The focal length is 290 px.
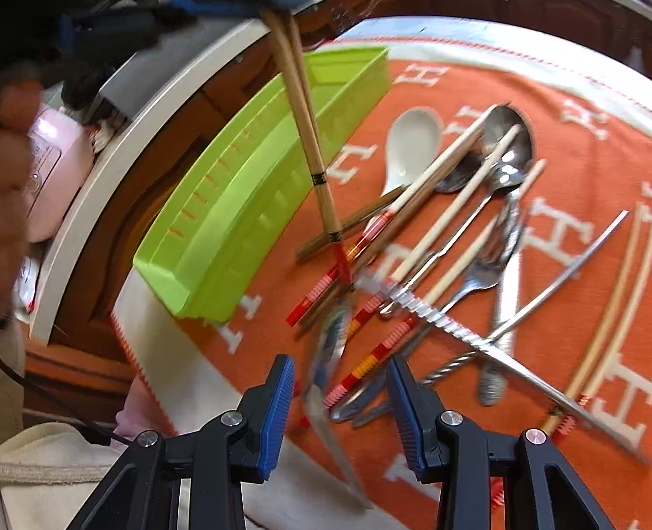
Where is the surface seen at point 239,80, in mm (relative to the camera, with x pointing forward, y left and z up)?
(431, 159, 338)

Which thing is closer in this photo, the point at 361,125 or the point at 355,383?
the point at 355,383

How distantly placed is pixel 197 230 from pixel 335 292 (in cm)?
17.5

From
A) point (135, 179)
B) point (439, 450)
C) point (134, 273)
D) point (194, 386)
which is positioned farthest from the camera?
point (135, 179)

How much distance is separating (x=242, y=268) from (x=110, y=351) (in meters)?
0.414

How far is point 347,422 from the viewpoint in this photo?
5.54 inches

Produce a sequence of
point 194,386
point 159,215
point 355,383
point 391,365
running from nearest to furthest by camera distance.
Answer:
1. point 391,365
2. point 355,383
3. point 194,386
4. point 159,215

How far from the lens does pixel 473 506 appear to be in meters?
0.039

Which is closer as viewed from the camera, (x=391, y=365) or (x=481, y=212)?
(x=391, y=365)

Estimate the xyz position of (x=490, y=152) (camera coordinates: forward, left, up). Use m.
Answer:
(0.166, -0.112, 0.081)

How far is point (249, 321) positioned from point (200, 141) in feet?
1.256

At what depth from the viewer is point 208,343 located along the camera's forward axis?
205 millimetres

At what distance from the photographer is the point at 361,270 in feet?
0.581

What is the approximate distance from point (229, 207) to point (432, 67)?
10.56 inches

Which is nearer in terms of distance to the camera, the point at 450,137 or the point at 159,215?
the point at 450,137

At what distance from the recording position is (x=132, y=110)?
33.9cm

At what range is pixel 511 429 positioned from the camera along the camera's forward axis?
0.344ft

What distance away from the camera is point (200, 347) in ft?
0.677

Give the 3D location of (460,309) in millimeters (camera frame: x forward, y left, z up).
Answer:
(144, -73, -23)

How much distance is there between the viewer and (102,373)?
38.3 centimetres

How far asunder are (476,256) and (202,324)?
0.204 metres

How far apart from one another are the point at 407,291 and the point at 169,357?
0.204 meters

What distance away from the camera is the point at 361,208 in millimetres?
195
